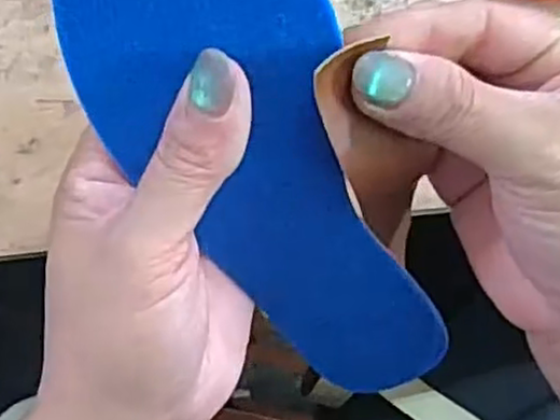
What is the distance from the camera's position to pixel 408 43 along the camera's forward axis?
217 millimetres

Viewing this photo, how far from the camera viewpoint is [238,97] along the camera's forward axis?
203 millimetres

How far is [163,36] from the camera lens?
20.2 cm

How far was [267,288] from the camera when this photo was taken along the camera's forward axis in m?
0.263

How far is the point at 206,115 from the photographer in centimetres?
20.3

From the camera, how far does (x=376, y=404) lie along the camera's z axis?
481 millimetres

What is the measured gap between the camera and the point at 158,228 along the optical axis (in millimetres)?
205

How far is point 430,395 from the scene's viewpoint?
1.525ft

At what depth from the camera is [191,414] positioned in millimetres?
237
